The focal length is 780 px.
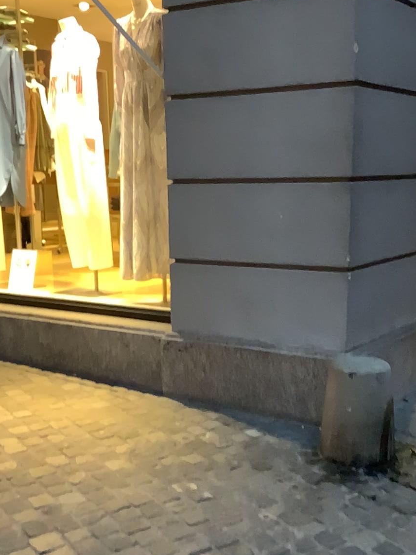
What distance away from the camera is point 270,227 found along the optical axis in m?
3.75

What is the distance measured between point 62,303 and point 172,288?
971mm

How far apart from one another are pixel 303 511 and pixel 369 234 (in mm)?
1532

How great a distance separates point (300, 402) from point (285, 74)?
1530 mm

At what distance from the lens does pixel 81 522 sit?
2.73 m

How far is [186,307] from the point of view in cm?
410

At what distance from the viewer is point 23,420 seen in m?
3.74

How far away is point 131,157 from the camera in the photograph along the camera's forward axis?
4.63 meters

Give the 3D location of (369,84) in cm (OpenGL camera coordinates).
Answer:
(76, 91, -376)

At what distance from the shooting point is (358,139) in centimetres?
370

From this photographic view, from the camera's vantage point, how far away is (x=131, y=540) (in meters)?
2.61

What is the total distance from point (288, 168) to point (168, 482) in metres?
1.54

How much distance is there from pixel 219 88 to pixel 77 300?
5.47ft

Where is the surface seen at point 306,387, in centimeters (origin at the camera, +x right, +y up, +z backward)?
(48, -53, -371)

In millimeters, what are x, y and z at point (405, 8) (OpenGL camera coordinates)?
(975, 1321, -3934)

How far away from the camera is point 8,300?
16.4 feet

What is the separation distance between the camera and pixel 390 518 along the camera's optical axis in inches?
110
